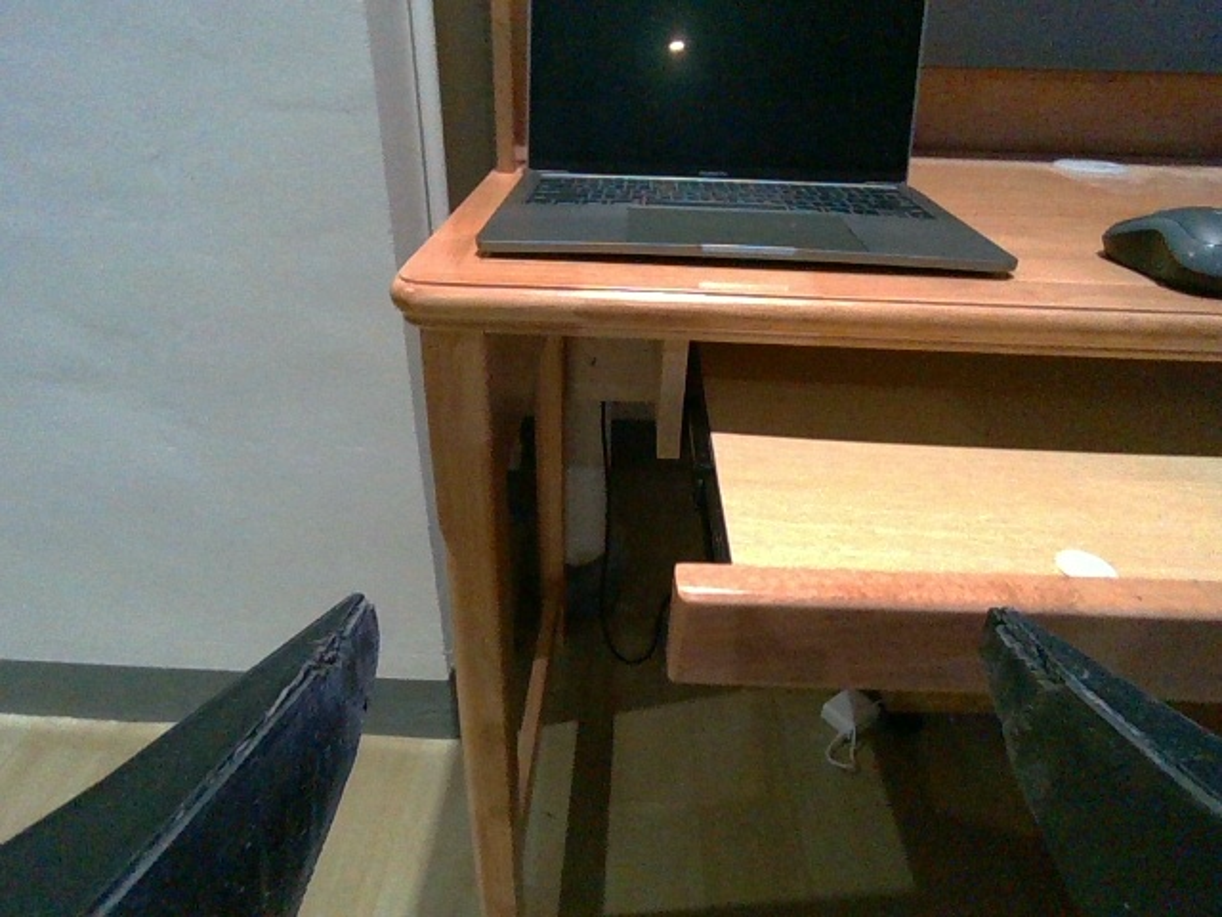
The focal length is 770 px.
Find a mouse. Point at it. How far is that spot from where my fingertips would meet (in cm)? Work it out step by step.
Where the fingertips would meet: at (676, 630), depth: about 10.2 cm
Mouse: at (1173, 247), depth: about 40.3 cm
Ahead = object depth - fingertip depth = 40.3 - 10.2 = 30.1 cm
Right of the fingertips: about 29.2 cm
Down from the fingertips: about -14.0 cm
Straight-line distance = sqrt(ahead^2 + right^2 + down^2) = sqrt(30.1^2 + 29.2^2 + (-14.0)^2) = 44.2 cm
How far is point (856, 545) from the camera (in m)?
0.334
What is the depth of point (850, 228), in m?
0.452
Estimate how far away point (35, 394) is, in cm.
73.6
